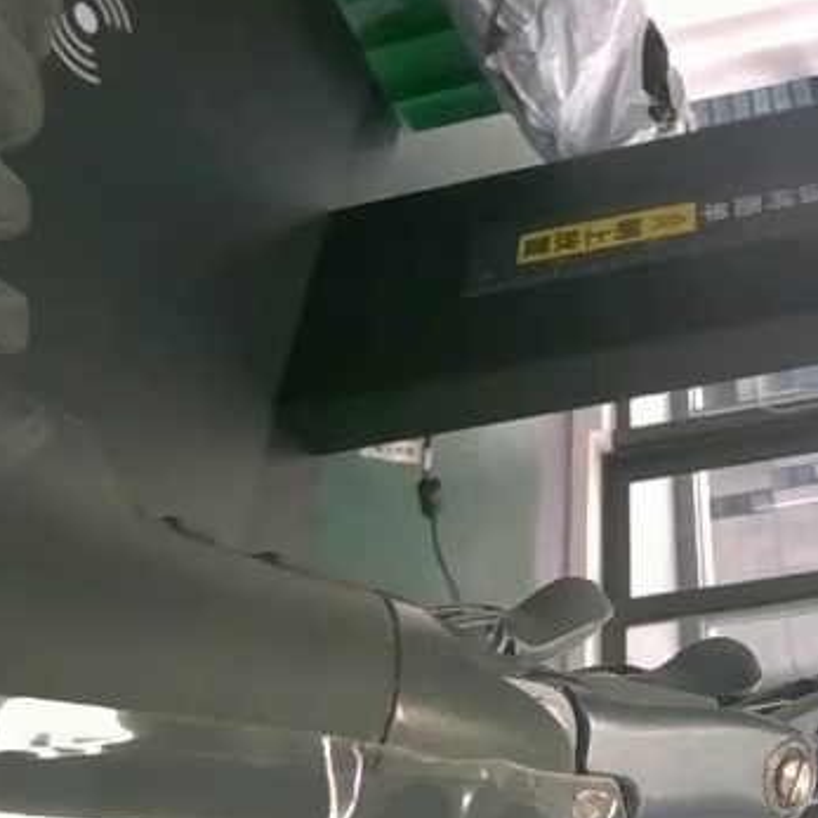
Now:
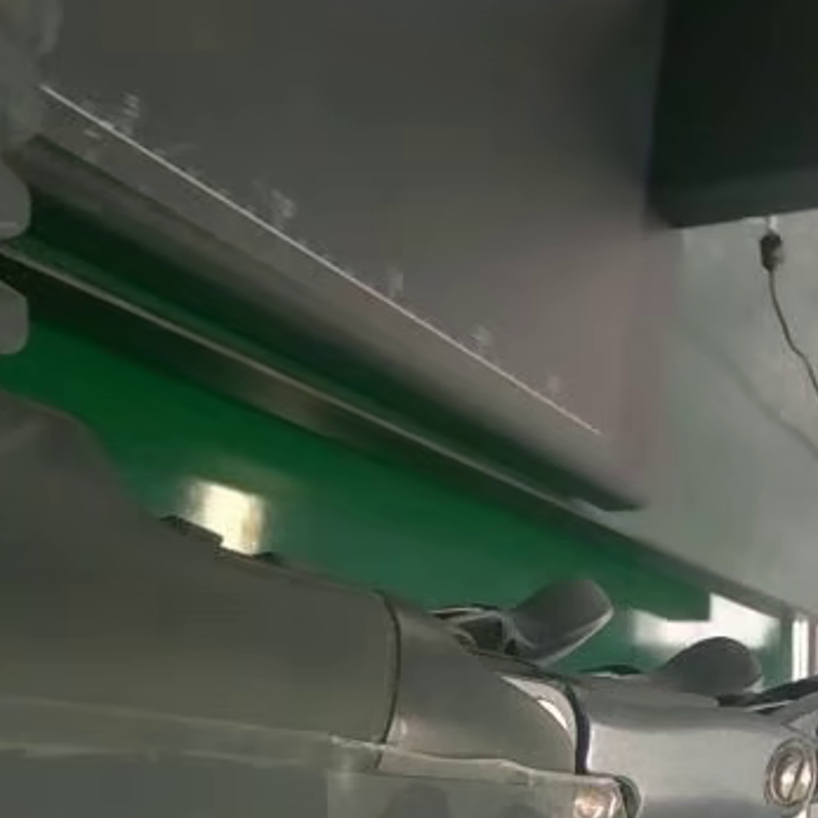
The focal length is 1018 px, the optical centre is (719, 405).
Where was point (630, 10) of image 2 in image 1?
[277, 238]
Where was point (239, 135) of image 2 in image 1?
out of view
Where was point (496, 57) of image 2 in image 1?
[88, 233]
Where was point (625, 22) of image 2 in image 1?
[269, 246]
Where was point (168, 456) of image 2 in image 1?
out of view
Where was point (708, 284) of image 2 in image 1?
[355, 523]
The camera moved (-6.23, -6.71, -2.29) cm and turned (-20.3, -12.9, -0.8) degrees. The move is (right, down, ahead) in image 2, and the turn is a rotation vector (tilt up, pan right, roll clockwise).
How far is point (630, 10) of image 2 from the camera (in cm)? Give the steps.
Match in image 1: (277, 238)
Lens distortion: small
Corrected for the turn = (277, 238) rotated by (20.3, 12.9, 0.8) degrees = (498, -151)
Shift in y = -151 - 10 = -161 px
Pixels from centre = -151 - 405 = -556 px
Depth = (focal length * move down - pixels from centre * move ahead) / shift = (1018 * (-6.71) - (-556) * (-2.29)) / (-161) = (-6830.78 - 1273.24) / (-161) = -8104.02 / (-161) = 50.3 cm
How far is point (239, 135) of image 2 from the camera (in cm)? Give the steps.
Match in image 1: out of view, so can't triangulate
Depth: about 28.7 cm
